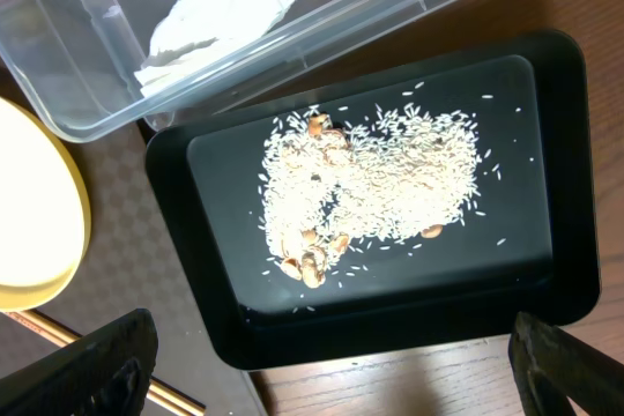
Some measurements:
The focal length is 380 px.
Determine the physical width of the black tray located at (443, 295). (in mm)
190
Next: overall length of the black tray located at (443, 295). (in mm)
273
